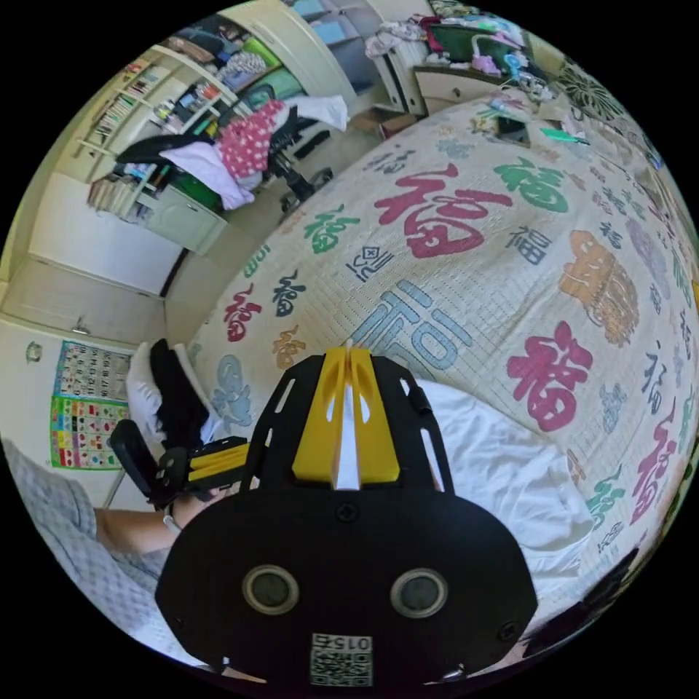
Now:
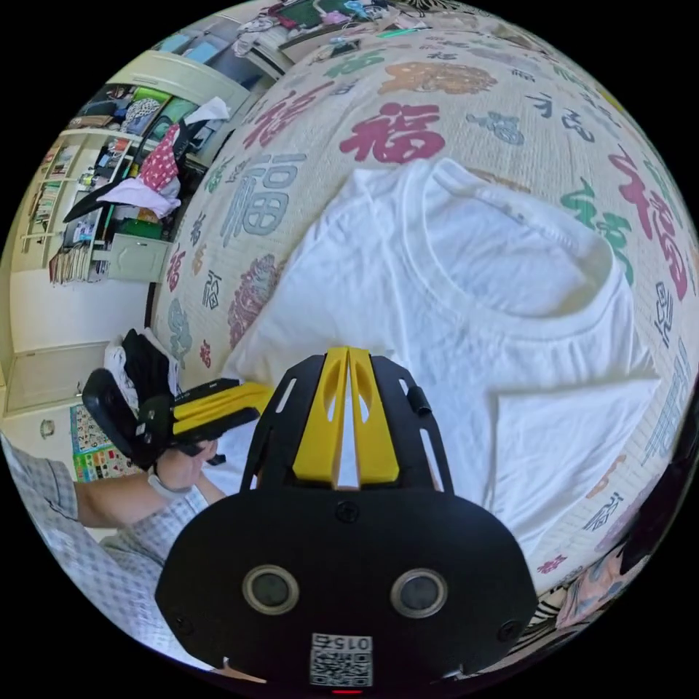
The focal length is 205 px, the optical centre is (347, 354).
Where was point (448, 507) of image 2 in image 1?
on the gripper
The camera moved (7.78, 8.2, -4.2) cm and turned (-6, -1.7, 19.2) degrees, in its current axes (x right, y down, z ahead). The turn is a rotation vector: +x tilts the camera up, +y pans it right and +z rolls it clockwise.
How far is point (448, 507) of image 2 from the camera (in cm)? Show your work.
Same point in image 1: it moves with the camera, so can't triangulate
Depth ≈ 4.3 cm
